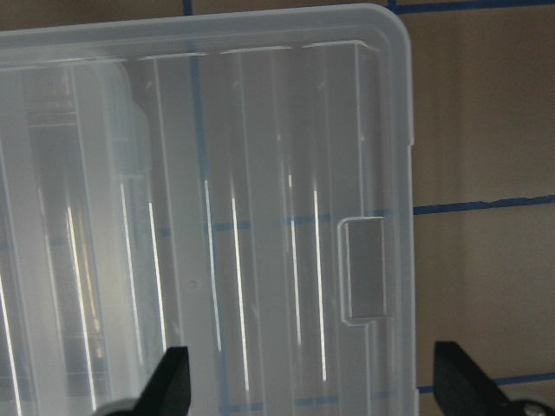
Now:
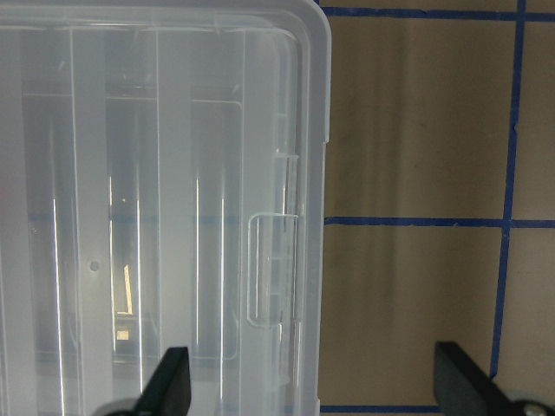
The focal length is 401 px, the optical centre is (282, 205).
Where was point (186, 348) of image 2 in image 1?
on the gripper
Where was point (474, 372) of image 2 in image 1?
on the gripper
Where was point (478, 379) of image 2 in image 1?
on the gripper
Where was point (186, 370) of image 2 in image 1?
on the gripper
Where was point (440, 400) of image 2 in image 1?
on the gripper
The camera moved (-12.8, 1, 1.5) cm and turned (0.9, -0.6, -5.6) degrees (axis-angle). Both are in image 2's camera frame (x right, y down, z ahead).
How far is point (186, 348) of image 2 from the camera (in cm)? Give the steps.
Same point in image 1: it moves with the camera, so can't triangulate
Depth ~ 14.7 cm
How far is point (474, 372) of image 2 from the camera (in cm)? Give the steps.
Same point in image 1: it moves with the camera, so can't triangulate
Depth ~ 12.2 cm
